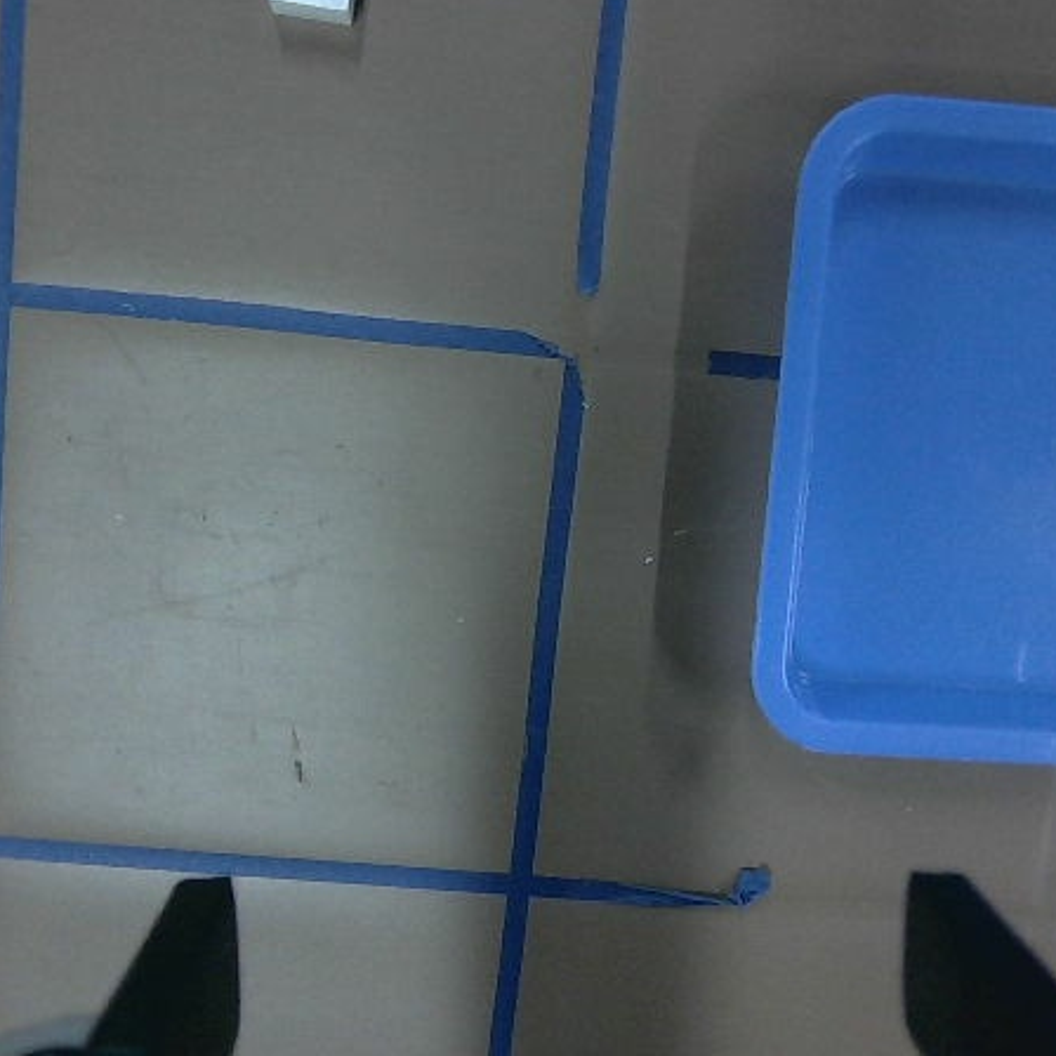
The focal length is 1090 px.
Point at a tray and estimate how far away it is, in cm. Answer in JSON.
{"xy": [1019, 430], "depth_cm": 47.1}
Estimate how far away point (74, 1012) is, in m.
0.487
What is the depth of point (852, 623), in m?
0.478
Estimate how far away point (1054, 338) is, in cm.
46.7
